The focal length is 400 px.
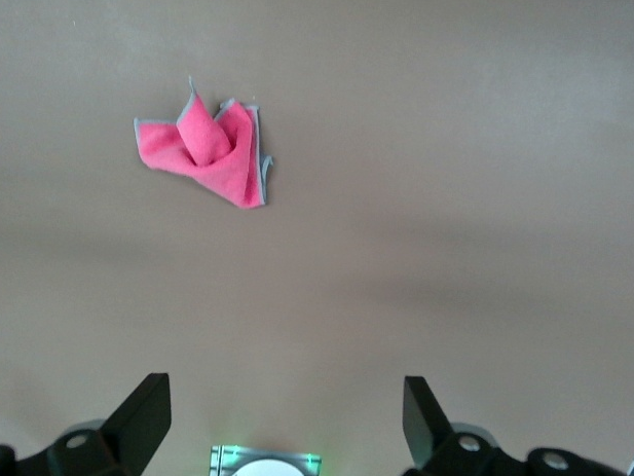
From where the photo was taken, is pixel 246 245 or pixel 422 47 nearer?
pixel 422 47

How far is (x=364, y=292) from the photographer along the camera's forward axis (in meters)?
0.616

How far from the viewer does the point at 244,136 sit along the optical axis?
513 mm

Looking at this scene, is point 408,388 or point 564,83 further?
point 564,83

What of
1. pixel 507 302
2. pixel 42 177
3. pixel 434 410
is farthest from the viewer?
pixel 507 302

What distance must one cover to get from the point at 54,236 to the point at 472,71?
632mm

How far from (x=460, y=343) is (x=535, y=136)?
1.106 feet

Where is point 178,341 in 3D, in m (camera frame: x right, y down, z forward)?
(-0.222, 0.166, 0.634)

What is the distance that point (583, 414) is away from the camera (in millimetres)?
696

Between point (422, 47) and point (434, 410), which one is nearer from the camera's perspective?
point (434, 410)

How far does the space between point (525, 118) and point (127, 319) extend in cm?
65.7

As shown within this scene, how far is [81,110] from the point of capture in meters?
0.528

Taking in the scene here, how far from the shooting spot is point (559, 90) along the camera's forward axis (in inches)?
21.04

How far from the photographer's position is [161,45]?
507mm

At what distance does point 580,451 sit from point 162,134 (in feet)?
2.920

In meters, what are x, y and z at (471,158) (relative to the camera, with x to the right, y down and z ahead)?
(0.217, -0.111, 0.559)

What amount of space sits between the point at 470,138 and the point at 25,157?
2.022ft

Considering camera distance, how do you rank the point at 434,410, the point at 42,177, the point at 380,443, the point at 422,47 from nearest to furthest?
1. the point at 434,410
2. the point at 422,47
3. the point at 42,177
4. the point at 380,443

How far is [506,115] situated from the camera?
542 mm

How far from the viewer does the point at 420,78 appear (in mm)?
526

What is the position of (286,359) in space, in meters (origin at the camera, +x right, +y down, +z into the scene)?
(-0.050, 0.198, 0.648)

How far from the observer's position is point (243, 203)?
555 millimetres

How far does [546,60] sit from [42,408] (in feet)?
3.088
